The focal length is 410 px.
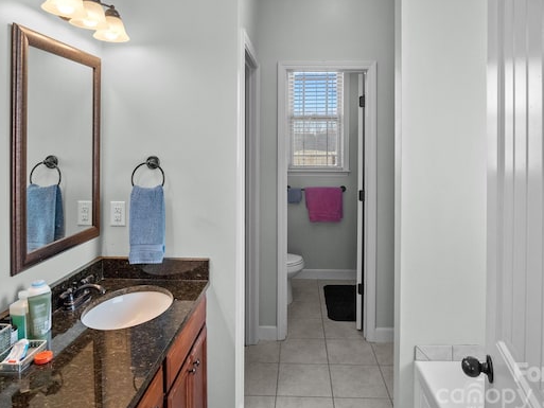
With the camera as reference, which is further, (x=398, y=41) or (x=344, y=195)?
(x=344, y=195)

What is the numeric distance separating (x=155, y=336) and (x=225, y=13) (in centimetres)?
148

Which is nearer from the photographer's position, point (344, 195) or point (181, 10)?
point (181, 10)

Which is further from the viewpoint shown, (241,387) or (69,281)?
(241,387)

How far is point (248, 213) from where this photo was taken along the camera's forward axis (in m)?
3.00

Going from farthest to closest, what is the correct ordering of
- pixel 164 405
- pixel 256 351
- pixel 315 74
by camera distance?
pixel 315 74 → pixel 256 351 → pixel 164 405

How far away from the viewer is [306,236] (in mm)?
4710

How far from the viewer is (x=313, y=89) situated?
459cm

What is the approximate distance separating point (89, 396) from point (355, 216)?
12.5ft

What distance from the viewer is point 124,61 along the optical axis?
1995 mm

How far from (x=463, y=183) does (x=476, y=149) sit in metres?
0.17

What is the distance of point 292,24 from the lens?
3.07 meters

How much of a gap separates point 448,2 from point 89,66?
166 cm

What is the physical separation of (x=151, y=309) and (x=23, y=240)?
596 mm

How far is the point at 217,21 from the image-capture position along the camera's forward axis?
1.96 m

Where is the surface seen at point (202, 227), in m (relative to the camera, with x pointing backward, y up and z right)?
(-2.02, -0.11, -0.34)

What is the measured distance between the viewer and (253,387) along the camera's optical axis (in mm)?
2539

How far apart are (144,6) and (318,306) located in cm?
290

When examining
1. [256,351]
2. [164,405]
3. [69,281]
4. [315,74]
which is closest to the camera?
[164,405]

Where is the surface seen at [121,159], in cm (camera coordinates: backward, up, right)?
(-203, 22, -74)

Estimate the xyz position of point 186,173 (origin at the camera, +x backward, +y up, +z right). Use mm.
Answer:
(-2014, 151, -419)

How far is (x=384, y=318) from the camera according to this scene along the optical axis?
10.3ft

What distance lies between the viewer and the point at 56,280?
1703mm
